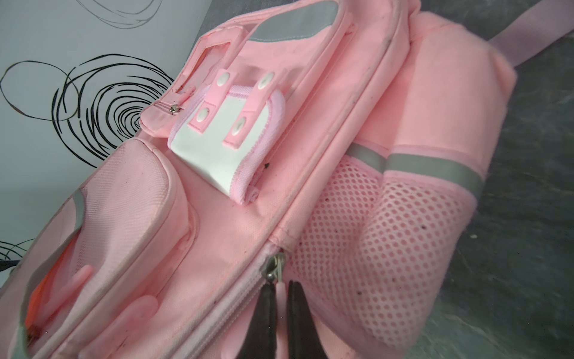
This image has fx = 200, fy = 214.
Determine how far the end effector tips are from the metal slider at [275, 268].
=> Distance is 1.4 cm.
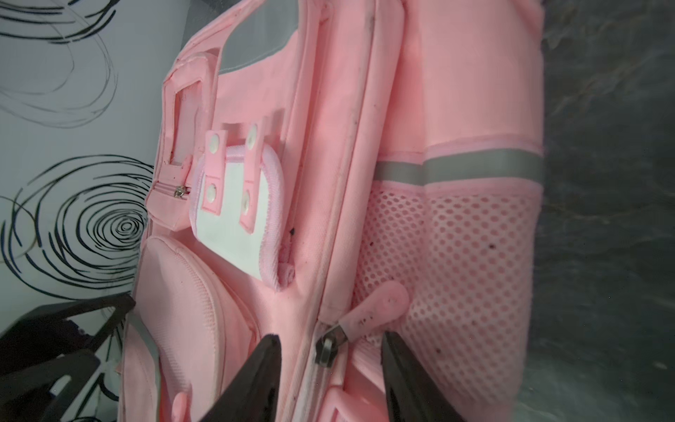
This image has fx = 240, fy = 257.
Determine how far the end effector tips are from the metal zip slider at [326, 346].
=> Distance is 0.5 cm.
